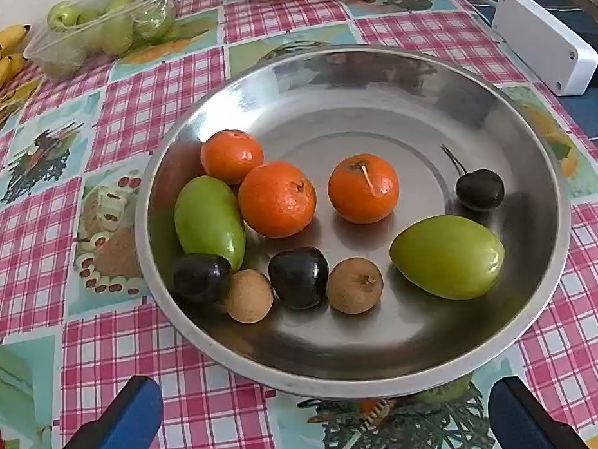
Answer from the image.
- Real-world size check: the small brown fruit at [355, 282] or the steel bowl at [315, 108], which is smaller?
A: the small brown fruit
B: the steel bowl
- A
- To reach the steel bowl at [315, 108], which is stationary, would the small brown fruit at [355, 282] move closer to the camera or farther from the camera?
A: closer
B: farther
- B
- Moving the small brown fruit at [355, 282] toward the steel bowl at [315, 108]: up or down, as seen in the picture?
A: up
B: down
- A
